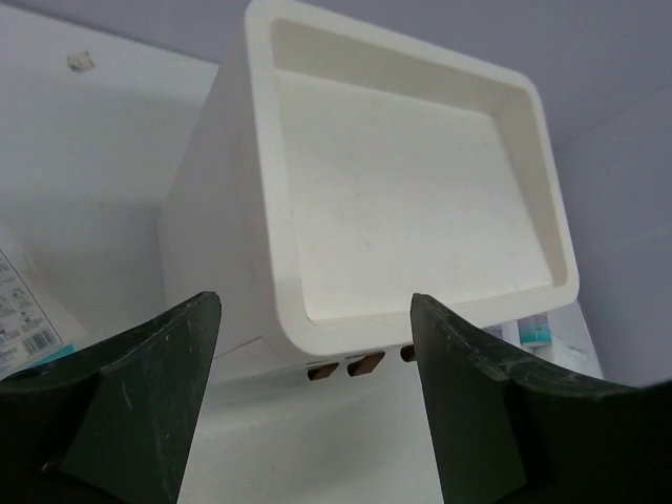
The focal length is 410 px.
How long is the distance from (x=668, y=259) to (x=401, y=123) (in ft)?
2.265

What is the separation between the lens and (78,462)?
2.74 inches

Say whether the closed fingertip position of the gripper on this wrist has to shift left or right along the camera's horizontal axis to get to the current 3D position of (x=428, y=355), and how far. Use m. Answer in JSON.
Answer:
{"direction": "right", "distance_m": 0.036}

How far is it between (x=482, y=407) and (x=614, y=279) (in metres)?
0.877

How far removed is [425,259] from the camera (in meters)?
0.269

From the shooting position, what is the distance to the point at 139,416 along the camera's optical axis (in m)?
0.090

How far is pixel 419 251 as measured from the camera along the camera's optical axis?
0.269 metres

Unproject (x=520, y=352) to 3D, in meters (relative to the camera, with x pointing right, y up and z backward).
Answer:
(0.042, -0.021, -0.090)

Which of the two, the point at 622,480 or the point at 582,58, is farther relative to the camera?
the point at 582,58

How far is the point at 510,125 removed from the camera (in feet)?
1.195

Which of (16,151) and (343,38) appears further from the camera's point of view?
(16,151)

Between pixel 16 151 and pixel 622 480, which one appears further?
pixel 16 151

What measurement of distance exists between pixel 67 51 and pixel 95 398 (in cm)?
50.9

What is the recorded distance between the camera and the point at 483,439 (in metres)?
0.080

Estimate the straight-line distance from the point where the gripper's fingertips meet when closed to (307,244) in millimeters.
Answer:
82

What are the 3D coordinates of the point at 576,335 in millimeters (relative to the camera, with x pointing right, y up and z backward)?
(454, -145, -745)

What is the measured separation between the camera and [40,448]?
6.1 centimetres

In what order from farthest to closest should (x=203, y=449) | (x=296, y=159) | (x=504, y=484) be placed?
(x=203, y=449) → (x=296, y=159) → (x=504, y=484)

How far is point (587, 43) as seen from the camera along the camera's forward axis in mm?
601

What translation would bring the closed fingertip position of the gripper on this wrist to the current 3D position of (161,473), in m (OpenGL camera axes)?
(-0.036, -0.037, 0.048)

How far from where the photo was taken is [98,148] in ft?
1.401

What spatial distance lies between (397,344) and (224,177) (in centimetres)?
14.1

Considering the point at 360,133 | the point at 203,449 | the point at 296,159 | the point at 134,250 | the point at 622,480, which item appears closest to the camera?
the point at 622,480

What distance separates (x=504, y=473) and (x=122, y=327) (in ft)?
1.260

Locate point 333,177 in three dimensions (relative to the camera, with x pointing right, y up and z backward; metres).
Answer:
(0.003, 0.048, -0.252)

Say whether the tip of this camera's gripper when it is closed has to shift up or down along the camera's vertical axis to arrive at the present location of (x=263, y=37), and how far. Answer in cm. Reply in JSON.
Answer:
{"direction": "up", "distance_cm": 13.5}

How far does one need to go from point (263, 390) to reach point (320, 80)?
0.306 metres
